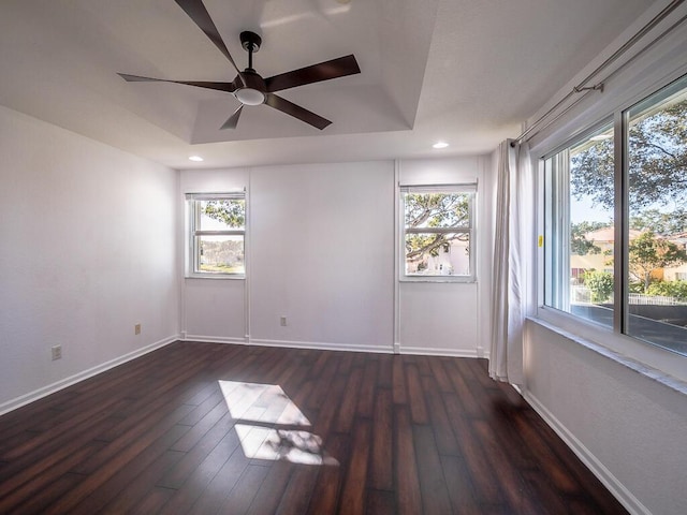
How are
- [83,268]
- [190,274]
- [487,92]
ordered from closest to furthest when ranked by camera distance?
[487,92], [83,268], [190,274]

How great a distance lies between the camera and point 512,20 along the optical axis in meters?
1.30

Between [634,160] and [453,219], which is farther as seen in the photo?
[453,219]

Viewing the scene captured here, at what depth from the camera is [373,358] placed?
10.5 feet

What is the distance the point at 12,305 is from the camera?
2.19 metres

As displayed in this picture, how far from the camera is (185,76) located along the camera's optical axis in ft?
7.28

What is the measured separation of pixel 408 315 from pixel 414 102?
2.31 meters

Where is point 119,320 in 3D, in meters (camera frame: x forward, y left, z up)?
(3.07, 2.51, -0.70)

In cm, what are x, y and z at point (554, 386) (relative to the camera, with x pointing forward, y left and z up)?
(198, -152, -93)

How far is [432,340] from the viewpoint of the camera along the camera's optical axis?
3328 mm

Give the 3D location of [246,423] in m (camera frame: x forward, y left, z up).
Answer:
(2.01, 0.71, -1.22)

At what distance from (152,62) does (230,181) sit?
174 centimetres

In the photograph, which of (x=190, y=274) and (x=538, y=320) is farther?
(x=190, y=274)

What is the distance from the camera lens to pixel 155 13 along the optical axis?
1646 millimetres

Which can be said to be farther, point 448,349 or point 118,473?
point 448,349

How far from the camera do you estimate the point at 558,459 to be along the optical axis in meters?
1.66

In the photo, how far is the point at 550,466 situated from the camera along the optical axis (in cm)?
161

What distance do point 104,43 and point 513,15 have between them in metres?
2.42

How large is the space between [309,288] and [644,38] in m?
3.24

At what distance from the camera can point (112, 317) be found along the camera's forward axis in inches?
118

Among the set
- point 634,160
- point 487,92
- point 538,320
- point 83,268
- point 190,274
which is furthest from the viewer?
point 190,274

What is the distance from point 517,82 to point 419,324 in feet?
8.27

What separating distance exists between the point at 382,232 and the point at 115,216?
3.02 m
